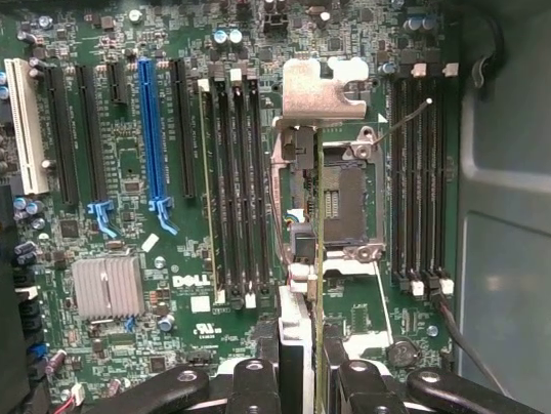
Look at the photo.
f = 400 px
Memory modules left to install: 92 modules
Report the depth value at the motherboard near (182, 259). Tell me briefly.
Estimated at 28.6 cm.
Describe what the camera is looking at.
The camera looks down into a grey computer case at a circuit board with expansion slots, memory slots and a processor socket. A black gripper reaches in from the bottom edge and holds a thin green card upright over the board.
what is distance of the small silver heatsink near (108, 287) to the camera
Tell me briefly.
Roughly 28.0 cm.
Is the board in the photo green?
Yes, the board is green.
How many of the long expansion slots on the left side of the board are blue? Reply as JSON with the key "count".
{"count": 1}
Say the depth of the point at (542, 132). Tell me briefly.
It's 20.2 cm away.
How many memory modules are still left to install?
92 modules
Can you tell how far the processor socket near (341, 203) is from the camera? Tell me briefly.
Its depth is about 27.9 cm.
